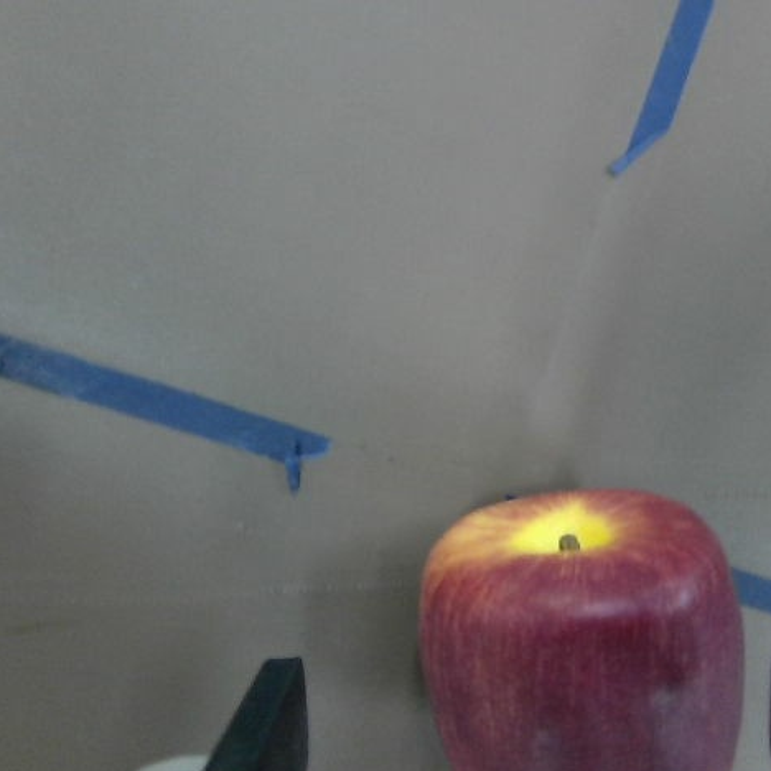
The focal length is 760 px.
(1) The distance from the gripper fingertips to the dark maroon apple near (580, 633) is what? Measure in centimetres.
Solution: 1.7 cm
